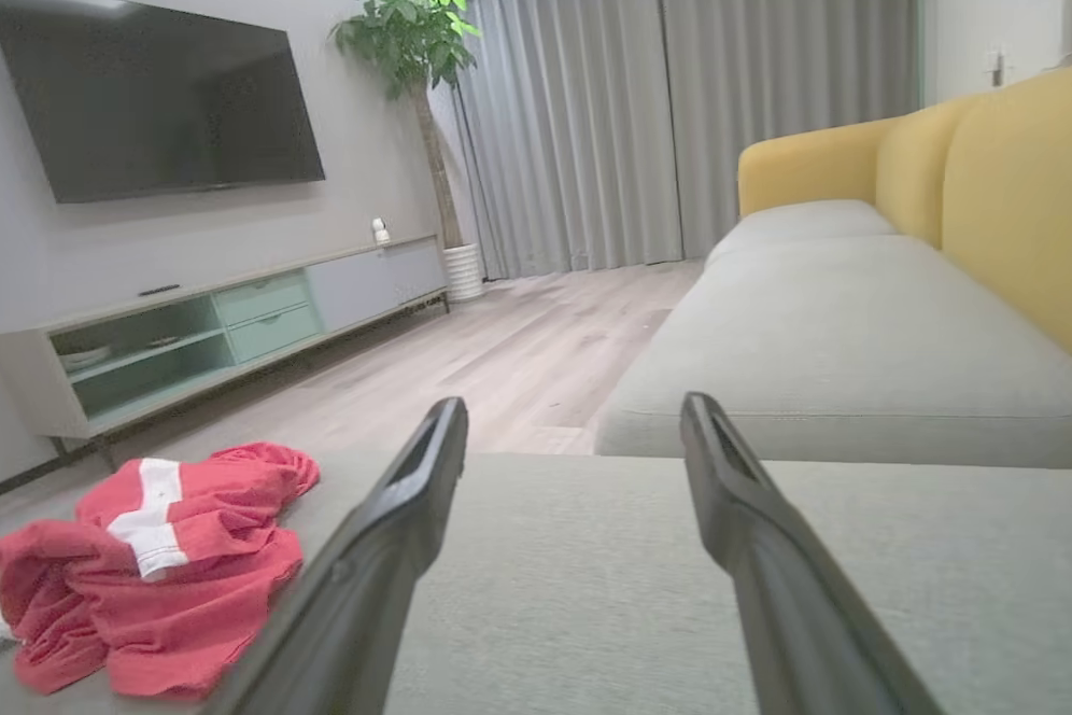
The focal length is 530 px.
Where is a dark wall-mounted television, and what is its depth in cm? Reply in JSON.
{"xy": [157, 88], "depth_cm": 205.5}
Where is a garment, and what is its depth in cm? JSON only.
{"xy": [138, 587], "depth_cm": 33.1}
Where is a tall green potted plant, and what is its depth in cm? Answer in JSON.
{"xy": [406, 34], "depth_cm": 304.5}
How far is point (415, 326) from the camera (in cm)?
307.9
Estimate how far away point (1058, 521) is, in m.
0.306
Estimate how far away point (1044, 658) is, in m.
0.223
